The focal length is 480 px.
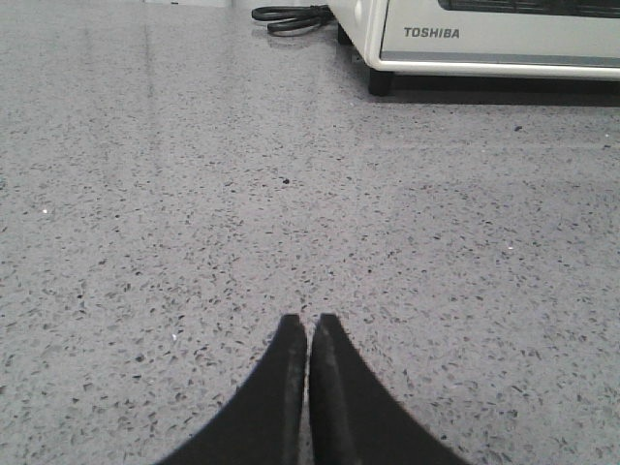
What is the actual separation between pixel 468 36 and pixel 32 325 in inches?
12.25

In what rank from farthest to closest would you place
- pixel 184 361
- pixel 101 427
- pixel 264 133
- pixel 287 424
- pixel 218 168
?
pixel 264 133, pixel 218 168, pixel 184 361, pixel 101 427, pixel 287 424

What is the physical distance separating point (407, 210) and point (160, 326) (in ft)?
0.438

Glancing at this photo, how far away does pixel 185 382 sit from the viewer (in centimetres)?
15.5

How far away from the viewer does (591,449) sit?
0.477 feet

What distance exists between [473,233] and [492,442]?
0.108 metres

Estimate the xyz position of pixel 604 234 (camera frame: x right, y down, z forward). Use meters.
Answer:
(0.145, 0.011, 0.238)

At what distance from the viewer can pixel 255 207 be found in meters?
0.239

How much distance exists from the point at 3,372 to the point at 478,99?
13.93 inches

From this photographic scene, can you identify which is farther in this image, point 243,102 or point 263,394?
point 243,102

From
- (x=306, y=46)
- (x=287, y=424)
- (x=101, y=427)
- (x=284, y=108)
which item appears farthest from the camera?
(x=306, y=46)

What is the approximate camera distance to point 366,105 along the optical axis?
358 millimetres

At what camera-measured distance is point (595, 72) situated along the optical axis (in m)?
0.343

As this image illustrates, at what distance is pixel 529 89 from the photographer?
401 mm

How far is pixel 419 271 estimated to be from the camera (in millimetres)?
207

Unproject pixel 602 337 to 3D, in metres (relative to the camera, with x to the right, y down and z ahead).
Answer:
(0.110, 0.047, 0.183)

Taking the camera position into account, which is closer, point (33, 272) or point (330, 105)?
point (33, 272)

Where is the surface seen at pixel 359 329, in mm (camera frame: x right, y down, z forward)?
(18, 43, 178)

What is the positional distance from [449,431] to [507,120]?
26.4 cm

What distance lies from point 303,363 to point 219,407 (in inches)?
2.90

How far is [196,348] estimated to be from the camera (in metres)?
0.166

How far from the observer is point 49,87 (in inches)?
13.58

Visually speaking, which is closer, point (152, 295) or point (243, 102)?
point (152, 295)
